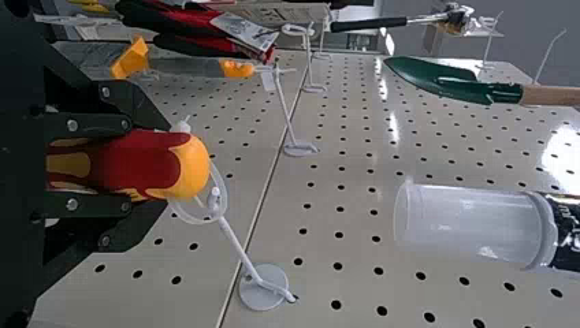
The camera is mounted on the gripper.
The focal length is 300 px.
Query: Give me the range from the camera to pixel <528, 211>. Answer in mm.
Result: 116
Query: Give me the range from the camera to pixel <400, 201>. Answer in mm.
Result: 138
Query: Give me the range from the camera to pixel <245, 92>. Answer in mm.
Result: 456
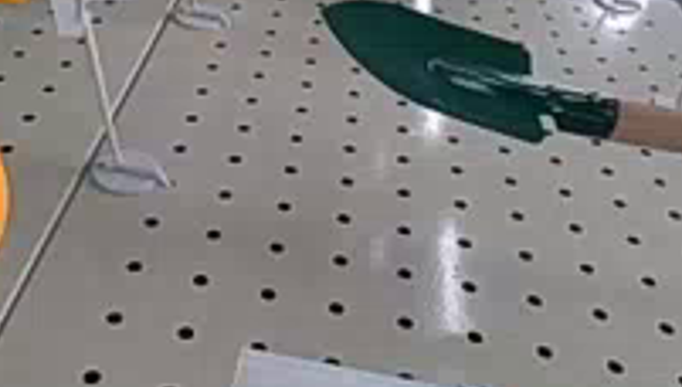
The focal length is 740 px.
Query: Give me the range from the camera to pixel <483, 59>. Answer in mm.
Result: 313
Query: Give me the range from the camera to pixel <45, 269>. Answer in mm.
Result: 288
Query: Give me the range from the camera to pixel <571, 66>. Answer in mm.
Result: 530
